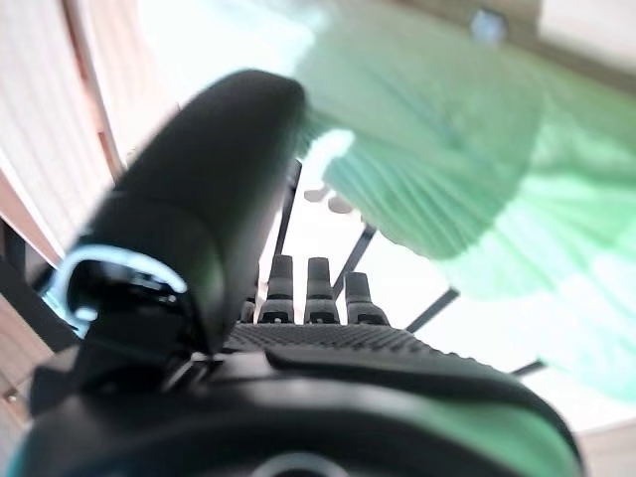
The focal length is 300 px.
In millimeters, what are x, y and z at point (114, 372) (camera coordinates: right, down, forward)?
(-28, 21, 48)

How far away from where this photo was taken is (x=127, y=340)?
0.165ft

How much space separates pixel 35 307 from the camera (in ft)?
1.135

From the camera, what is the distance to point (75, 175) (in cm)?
21.9

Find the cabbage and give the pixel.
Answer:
(447, 179)

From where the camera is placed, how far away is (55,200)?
0.715 feet

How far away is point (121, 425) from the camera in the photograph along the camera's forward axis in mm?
44

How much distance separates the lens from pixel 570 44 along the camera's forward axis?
109 millimetres

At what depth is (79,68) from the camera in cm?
18.1

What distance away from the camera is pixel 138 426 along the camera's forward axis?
0.145 ft
